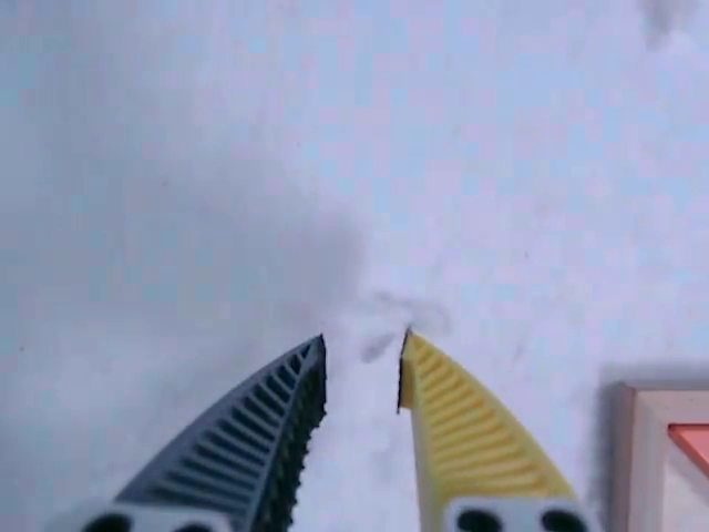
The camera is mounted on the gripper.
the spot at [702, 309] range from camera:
0.15 metres
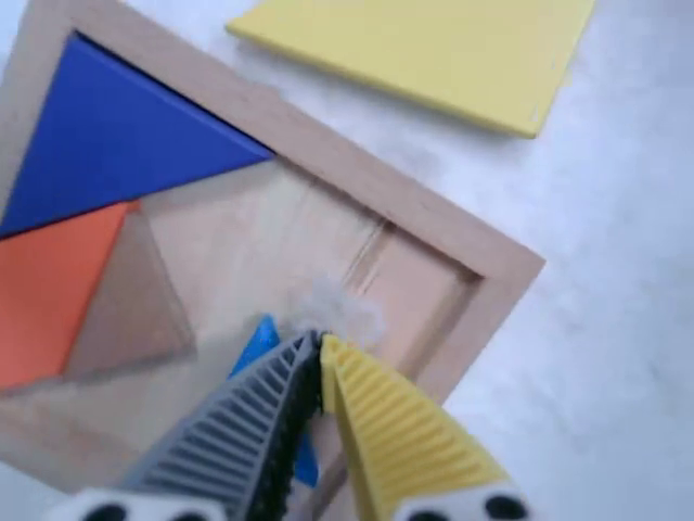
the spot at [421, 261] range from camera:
0.12 metres
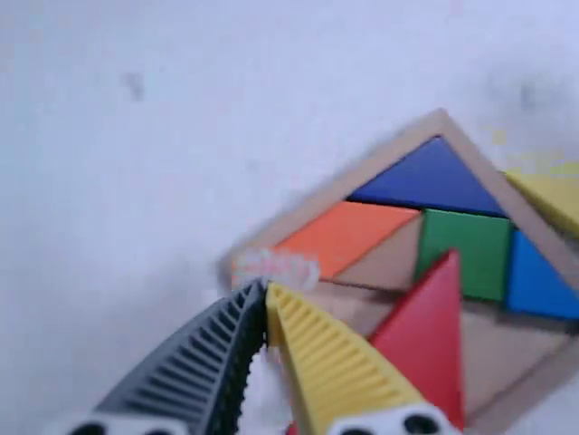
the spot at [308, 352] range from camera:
0.10 metres
